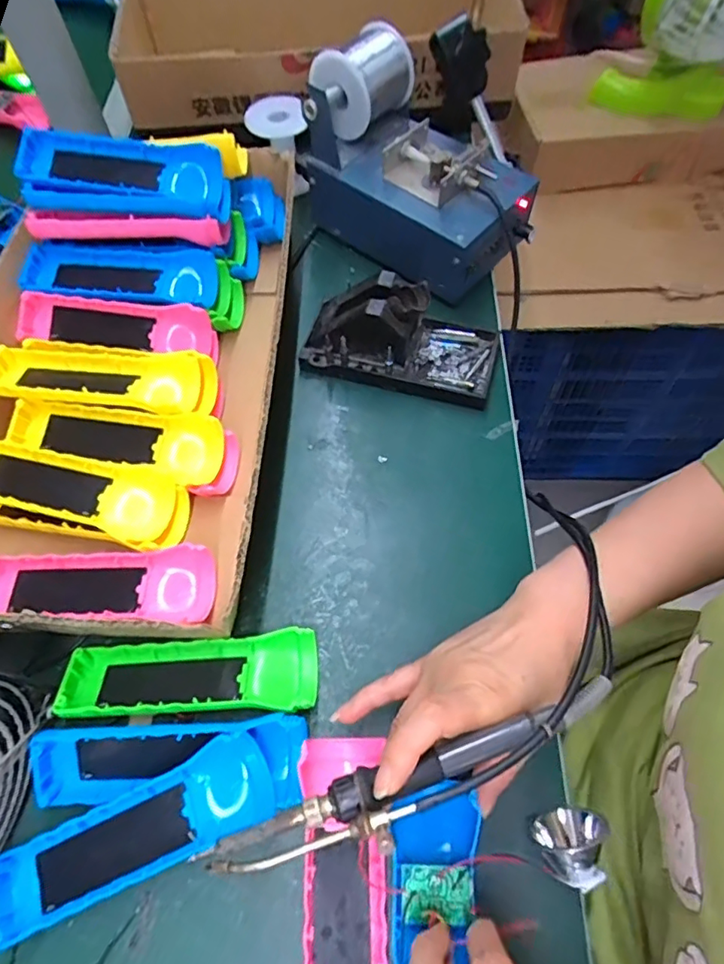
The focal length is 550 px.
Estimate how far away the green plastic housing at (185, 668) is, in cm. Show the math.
Opposite edges: (62, 676), (319, 669)
Actual span parallel to the image plane ≈ 16.2 cm
Span in pixels = sqrt((319 - 62)^2 + (676 - 669)^2) = 257 px
Distance = focal length * actual span / span in pixels = 550 * 16.2 / 257 = 34.7 cm
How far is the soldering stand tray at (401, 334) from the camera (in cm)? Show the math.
Opposite edges: (316, 317), (497, 358)
Actual span parallel to the image plane ≈ 15.1 cm
Span in pixels = sqrt((497 - 316)^2 + (358 - 317)^2) = 186 px
Distance = focal length * actual span / span in pixels = 550 * 15.1 / 186 = 44.7 cm
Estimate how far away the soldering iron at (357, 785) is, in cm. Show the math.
Opposite edges: (195, 856), (605, 698)
Actual span parallel to the image plane ≈ 20.1 cm
Span in pixels = sqrt((605 - 195)^2 + (856 - 698)^2) = 439 px
Distance = focal length * actual span / span in pixels = 550 * 20.1 / 439 = 25.2 cm
